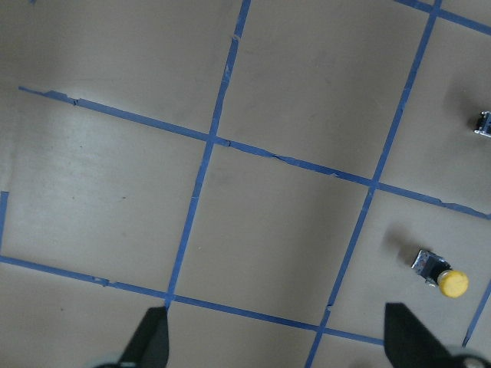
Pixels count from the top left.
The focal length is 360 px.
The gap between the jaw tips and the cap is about 0.402 m.
